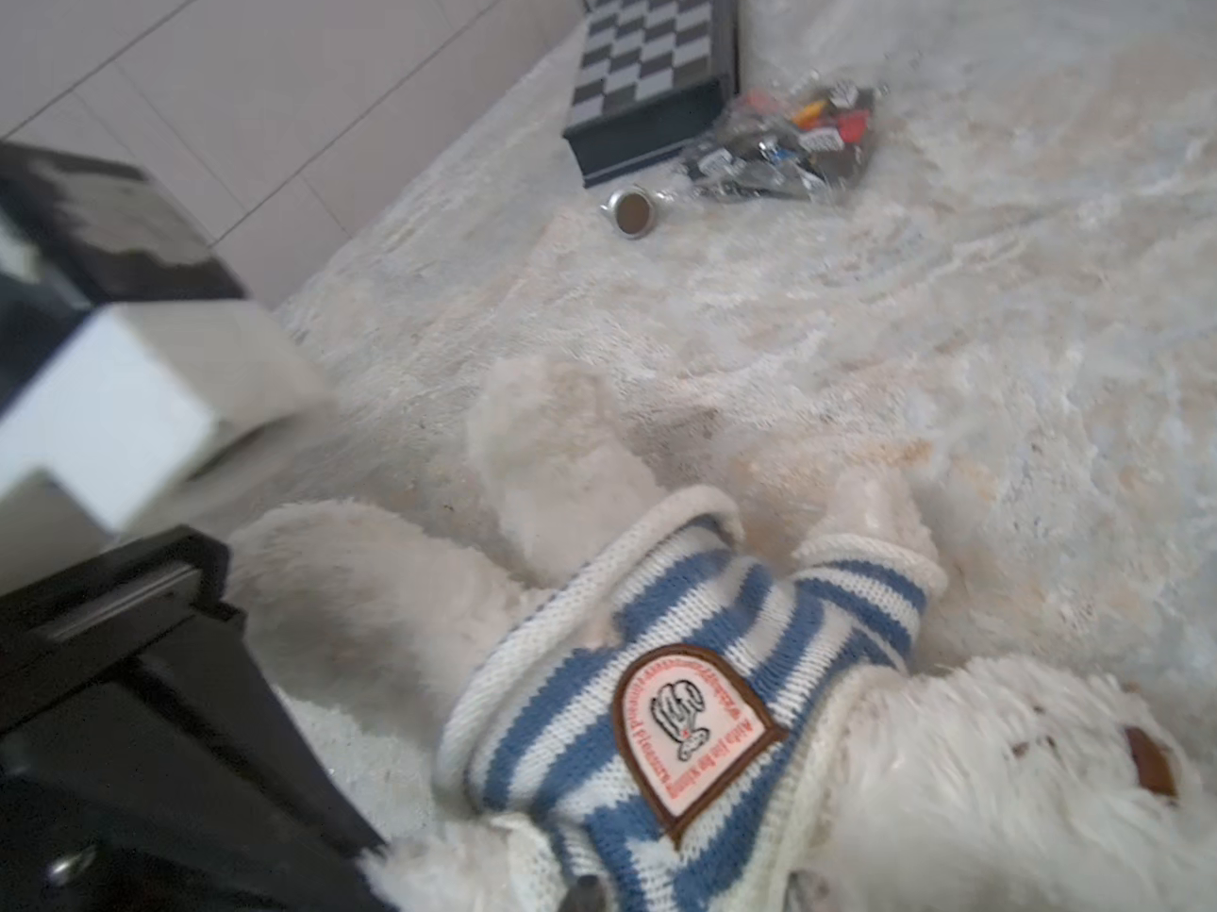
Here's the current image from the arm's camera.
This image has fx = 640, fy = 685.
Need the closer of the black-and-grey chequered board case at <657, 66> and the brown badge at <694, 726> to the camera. The brown badge is closest.
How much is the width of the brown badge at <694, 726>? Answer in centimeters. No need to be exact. I'd put it at 3 cm.
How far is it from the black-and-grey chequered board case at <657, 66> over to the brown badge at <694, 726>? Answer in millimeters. Somewhere around 489 mm.
